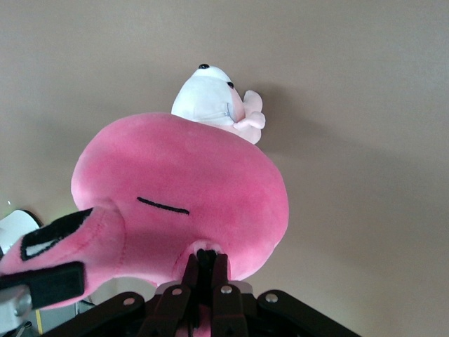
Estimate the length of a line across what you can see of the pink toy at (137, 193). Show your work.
Actual size: about 11.6 cm
Edges: (126, 117), (150, 282)
Apparent size = sqrt((150 - 126)^2 + (282 - 117)^2) = 167 px
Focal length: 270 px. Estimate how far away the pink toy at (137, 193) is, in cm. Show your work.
Depth = focal length * actual size / apparent size = 270 * 11.6 / 167 = 18.8 cm
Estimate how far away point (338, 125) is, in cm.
44.8
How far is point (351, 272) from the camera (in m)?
0.521
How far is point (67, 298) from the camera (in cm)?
15.6
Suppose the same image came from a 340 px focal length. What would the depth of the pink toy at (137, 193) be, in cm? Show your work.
Depth = focal length * actual size / apparent size = 340 * 11.6 / 167 = 23.6 cm
